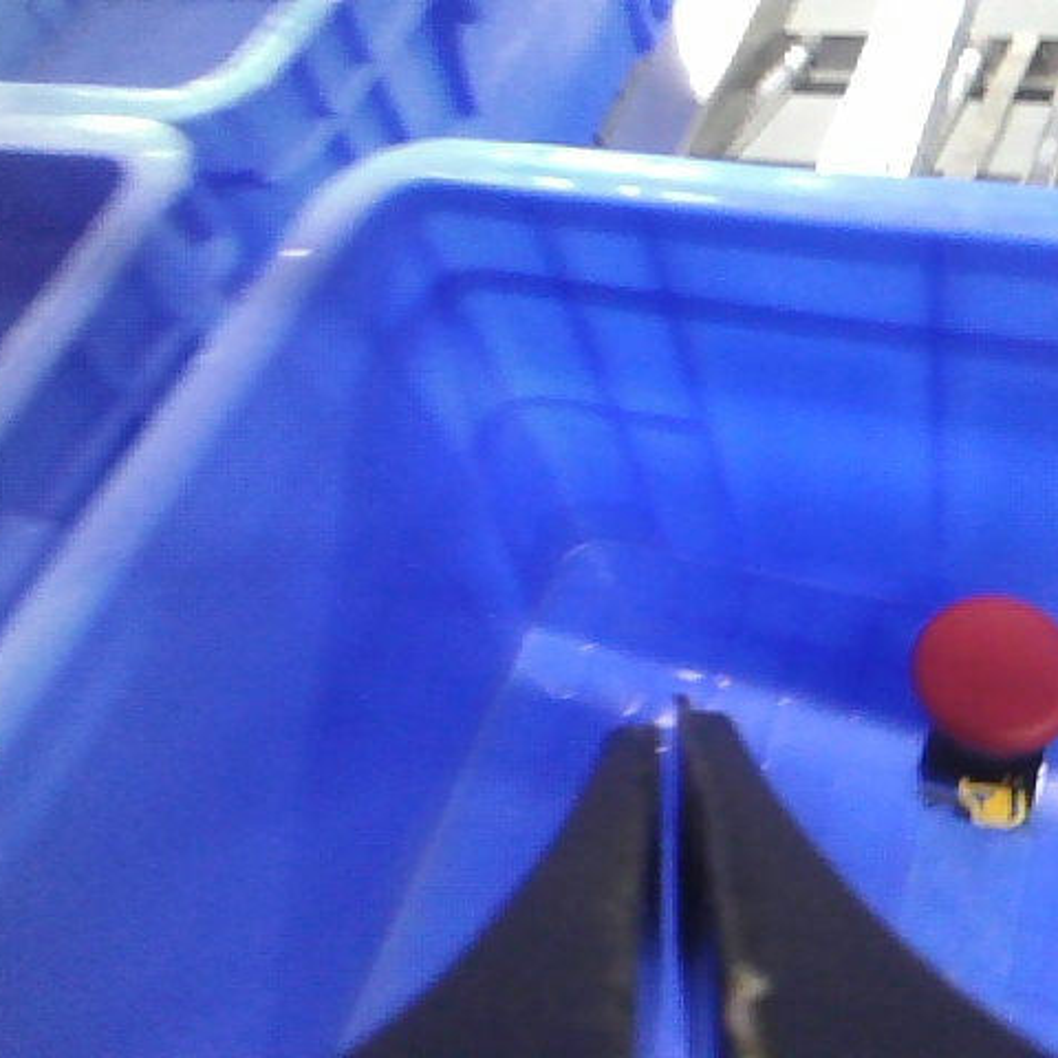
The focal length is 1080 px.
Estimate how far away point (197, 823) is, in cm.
23.8
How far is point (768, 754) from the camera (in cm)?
32.8
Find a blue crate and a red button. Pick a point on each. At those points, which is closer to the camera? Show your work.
Blue crate: pixel (563, 439), depth ≈ 34.1 cm
Red button: pixel (999, 671), depth ≈ 25.7 cm
Depths: 25.7 < 34.1
Answer: red button
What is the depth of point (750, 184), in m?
0.243
